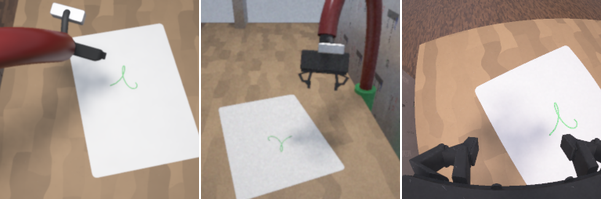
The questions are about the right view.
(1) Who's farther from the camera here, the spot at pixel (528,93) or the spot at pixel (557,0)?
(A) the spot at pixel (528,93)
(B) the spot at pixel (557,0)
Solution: B
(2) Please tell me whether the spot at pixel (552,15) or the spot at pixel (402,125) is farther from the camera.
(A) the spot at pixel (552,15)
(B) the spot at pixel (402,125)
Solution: A
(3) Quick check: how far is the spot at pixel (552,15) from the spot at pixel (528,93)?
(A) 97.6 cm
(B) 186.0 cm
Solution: B
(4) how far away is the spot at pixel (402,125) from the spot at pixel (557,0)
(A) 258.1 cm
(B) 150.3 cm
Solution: A
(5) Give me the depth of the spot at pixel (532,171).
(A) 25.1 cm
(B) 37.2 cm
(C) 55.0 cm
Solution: A
